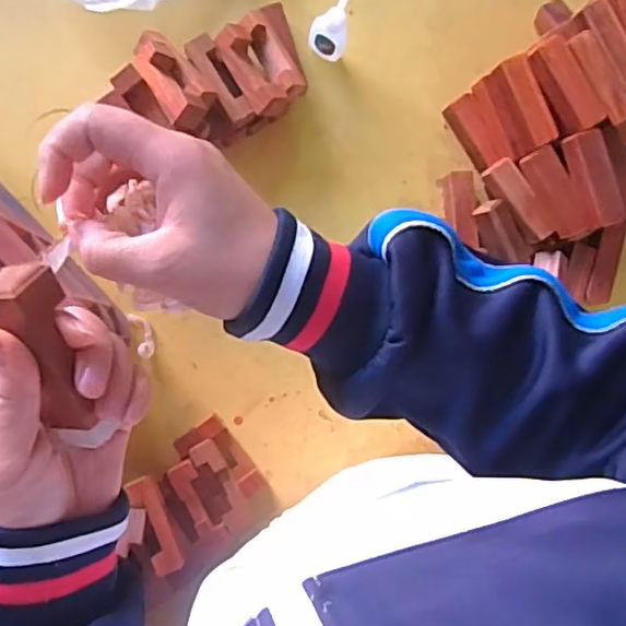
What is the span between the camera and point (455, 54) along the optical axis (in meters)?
0.61

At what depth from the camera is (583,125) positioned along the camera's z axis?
542 mm

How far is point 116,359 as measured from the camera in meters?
0.27

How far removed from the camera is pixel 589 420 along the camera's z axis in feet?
0.97

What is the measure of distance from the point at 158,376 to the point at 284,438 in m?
0.13

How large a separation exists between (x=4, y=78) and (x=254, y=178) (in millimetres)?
232

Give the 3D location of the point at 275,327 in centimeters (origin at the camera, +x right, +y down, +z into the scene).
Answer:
(-1.7, 0.7, 27.5)

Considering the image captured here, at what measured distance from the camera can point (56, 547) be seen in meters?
0.26

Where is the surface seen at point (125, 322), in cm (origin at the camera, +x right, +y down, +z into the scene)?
(-16.6, 1.1, 55.9)

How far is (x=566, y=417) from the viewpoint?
29.4 centimetres

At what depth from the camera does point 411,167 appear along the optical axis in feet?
2.00

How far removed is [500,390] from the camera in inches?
11.40

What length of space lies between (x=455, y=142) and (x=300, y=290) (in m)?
0.40

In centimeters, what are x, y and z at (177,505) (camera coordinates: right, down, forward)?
(-11.7, 16.6, 53.9)

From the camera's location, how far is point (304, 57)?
1.943ft
